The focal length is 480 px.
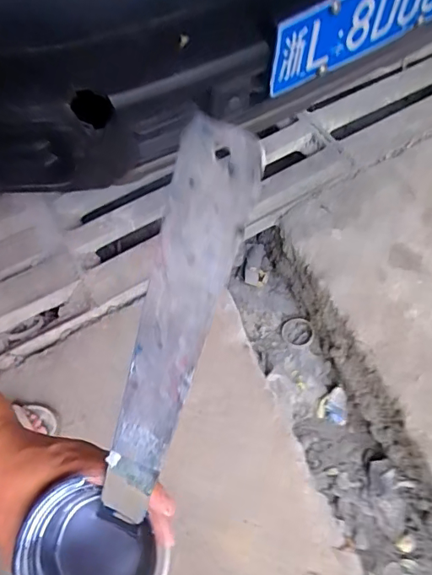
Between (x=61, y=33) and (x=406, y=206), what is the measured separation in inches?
35.31

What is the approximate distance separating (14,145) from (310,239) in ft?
2.354

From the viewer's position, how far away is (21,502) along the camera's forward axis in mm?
302

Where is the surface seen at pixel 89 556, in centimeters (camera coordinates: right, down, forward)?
(-8.4, 18.0, 31.8)

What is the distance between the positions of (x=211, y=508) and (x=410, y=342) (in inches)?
21.84

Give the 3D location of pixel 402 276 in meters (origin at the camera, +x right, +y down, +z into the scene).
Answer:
(0.447, -0.025, 1.143)

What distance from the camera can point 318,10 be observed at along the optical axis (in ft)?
2.255

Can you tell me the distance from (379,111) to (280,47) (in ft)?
2.767

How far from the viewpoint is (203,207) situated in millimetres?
170

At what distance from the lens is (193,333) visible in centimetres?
20.4

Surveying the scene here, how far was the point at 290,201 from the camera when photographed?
1234mm

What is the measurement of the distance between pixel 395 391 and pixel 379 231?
15.81 inches

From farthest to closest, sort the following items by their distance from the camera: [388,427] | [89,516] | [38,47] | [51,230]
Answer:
[51,230] > [388,427] > [38,47] > [89,516]

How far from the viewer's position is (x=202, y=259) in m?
0.184

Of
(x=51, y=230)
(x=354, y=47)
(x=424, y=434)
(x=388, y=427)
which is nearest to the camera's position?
(x=354, y=47)

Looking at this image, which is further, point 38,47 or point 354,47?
point 354,47

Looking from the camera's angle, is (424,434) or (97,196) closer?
(424,434)

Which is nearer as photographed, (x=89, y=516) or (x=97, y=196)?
(x=89, y=516)

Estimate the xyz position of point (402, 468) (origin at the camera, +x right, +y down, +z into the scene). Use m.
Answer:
(0.414, 0.403, 1.060)

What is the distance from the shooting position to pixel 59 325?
112.4 cm

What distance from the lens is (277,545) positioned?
2.841 feet

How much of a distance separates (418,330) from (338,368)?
8.84 inches

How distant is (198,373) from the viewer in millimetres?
1043
